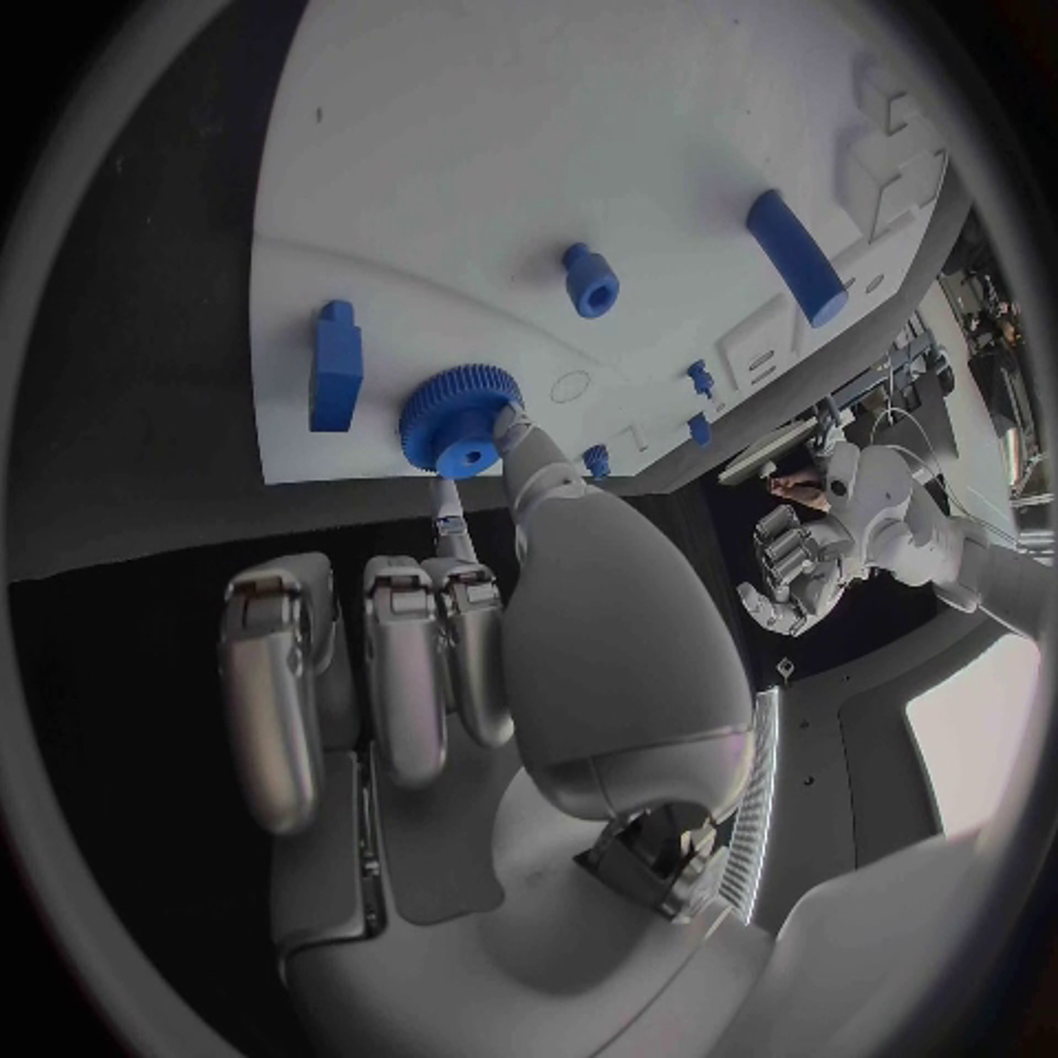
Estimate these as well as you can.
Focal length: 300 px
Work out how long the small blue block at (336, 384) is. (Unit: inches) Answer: 1.2 inches
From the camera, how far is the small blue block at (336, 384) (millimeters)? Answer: 62 millimeters
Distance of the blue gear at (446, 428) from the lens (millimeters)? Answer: 120 millimeters
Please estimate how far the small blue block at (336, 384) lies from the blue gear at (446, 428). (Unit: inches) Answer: 2.3 inches
